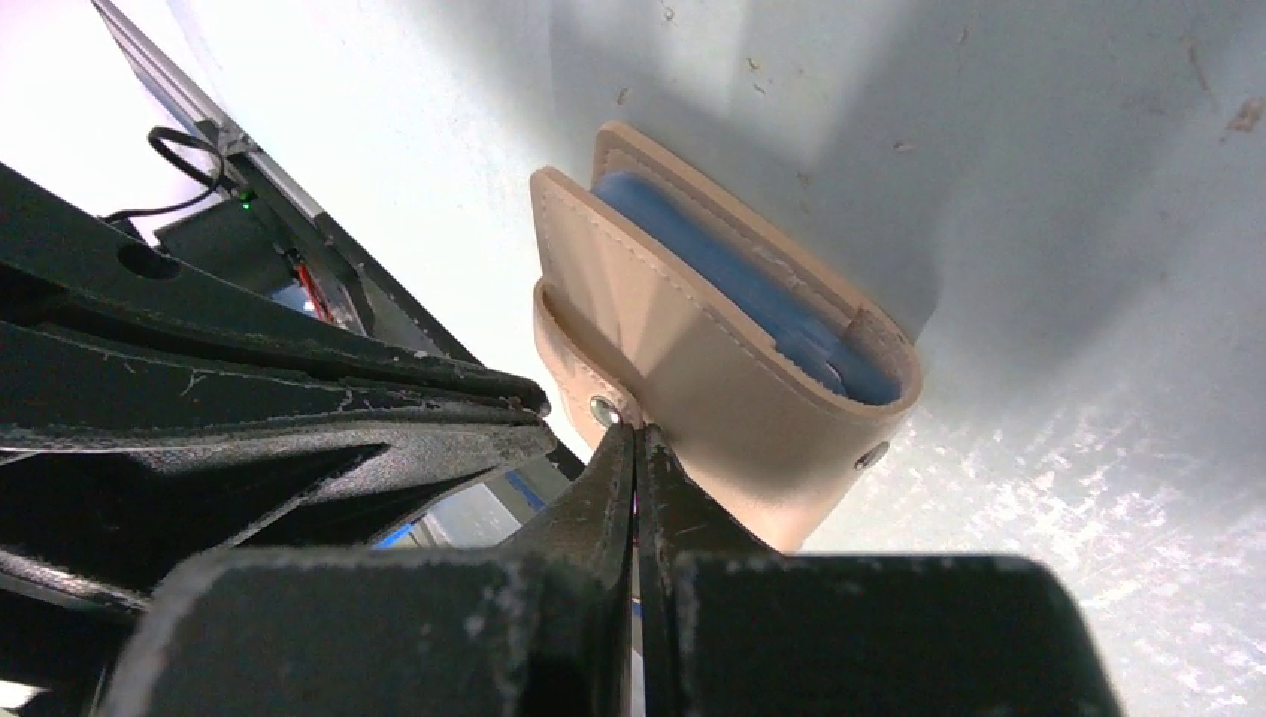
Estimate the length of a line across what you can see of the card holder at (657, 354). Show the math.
True size ~ 7.9 cm
Opposite edges: (536, 229), (864, 468)
Size in the image = sqrt((864 - 536)**2 + (468 - 229)**2) = 406 px
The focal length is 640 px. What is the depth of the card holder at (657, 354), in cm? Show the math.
Depth = focal length * true size / size in the image = 640 * 7.9 / 406 = 12.5 cm
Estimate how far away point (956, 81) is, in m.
0.07
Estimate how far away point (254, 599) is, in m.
0.03
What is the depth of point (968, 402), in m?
0.10
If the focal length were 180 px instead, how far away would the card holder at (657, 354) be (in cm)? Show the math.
Depth = focal length * true size / size in the image = 180 * 7.9 / 406 = 3.5 cm
